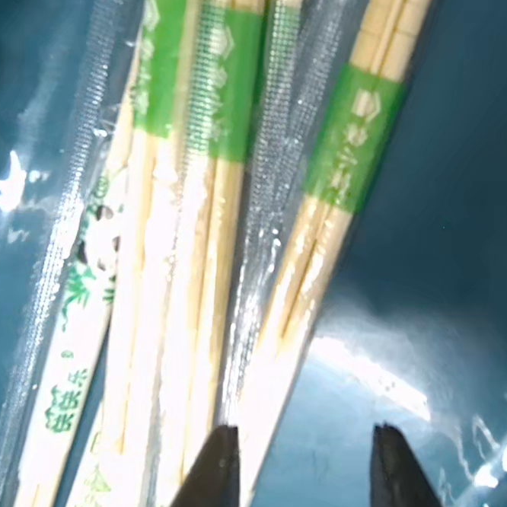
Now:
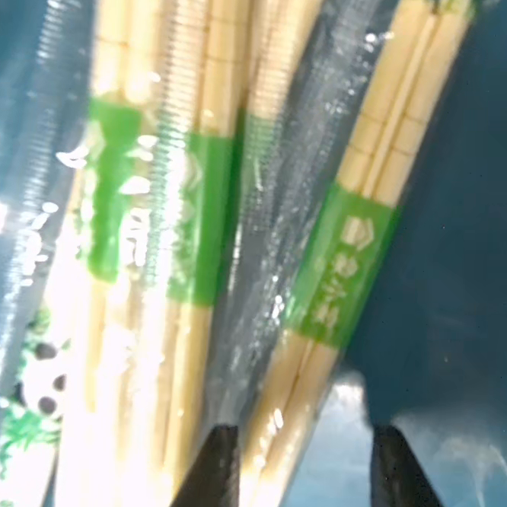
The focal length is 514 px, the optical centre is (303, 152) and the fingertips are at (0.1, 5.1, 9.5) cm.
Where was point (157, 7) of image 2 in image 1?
out of view
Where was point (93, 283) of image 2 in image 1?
[147, 139]
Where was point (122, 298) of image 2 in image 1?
[169, 155]
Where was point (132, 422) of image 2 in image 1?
[173, 284]
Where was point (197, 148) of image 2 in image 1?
[232, 22]
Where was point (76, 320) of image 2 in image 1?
[132, 176]
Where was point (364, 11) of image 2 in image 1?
out of view
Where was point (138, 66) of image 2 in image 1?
out of view
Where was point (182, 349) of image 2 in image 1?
[218, 203]
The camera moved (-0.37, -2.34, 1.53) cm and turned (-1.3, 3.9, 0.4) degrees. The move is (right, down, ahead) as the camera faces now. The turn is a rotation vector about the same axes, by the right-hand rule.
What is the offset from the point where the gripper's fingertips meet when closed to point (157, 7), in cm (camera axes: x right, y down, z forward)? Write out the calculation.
Match in image 1: out of view, so can't triangulate
Depth ≈ 7.6 cm
Right of the camera = (x − centre x) × depth ÷ focal length = (157 − 303) × 7.6 ÷ 514 = -2.2 cm
Down from the camera = (y − centre y) × depth ÷ focal length = (7 − 152) × 7.6 ÷ 514 = -2.1 cm
Offset = (right, down, depth) − fingertips = (-2.2, -2.1, 7.6) − (0.1, 5.1, 9.5) = (-2.3, -7.2, -1.9) cm
Is that point where the fingertips would close? no
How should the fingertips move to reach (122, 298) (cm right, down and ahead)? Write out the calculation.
Match in image 1: (169, 155)
Lens distortion: small
With the camera's turn undone = (169, 155) rotated by (1.3, -3.9, -0.4) degrees = (131, 144)
Shift in y = 144 − 298 = -154 px
Pixels from centre = 144 − 152 = -8 px
Depth = (focal length × move down − pixels from centre × move ahead) ÷ shift = (514 × (-2.34) − (-8) × 1.53) ÷ (-154) = (-1202.76 − (-12.24)) ÷ (-154) = -1190.52 ÷ (-154) = 7.7 cm
Right of the camera ≈ -2.7 cm
Down from the camera ≈ 2.0 cm
Offset = (right, down, depth) − fingertips = (-2.7, 2.0, 7.7) − (0.1, 5.1, 9.5) = (-2.8, -3.1, -1.8) cm
Is that point where the fingertips would close? no
